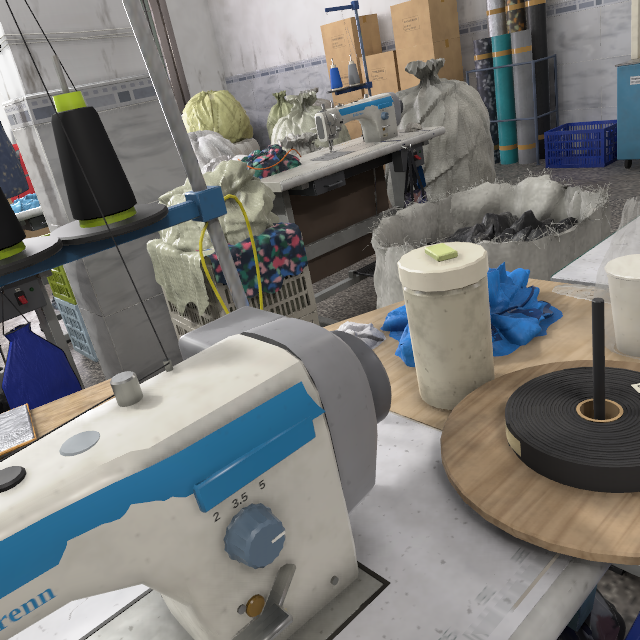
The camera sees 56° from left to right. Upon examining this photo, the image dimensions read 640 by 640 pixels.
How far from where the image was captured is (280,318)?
51.5 centimetres

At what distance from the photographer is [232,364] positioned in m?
0.441

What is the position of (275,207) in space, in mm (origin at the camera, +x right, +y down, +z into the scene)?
(-205, -518, 2771)

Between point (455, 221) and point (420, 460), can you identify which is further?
point (455, 221)

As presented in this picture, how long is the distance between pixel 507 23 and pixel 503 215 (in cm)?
420.5

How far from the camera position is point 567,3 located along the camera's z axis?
4961 mm

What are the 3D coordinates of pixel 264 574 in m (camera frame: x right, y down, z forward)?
(-0.040, 0.184, 0.434)

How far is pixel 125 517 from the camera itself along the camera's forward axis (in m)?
0.363

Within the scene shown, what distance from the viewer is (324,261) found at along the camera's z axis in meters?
3.083

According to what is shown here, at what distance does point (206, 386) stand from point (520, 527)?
277 mm

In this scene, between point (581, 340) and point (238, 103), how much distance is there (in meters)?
6.501

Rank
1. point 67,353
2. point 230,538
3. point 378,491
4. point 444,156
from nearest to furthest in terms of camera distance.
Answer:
point 230,538 < point 378,491 < point 67,353 < point 444,156

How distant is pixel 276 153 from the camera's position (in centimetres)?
269.8

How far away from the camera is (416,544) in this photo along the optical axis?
529 millimetres

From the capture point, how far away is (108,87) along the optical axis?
233.8cm

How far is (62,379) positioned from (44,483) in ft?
5.935

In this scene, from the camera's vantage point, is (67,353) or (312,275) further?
(312,275)

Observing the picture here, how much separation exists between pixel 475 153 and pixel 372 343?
3357mm

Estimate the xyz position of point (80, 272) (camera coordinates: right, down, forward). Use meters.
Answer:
(-0.986, -0.196, 2.476)

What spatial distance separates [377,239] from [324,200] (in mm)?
1373

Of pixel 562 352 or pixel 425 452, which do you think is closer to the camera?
pixel 425 452

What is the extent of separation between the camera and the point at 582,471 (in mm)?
502

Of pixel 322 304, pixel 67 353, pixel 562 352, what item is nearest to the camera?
pixel 562 352
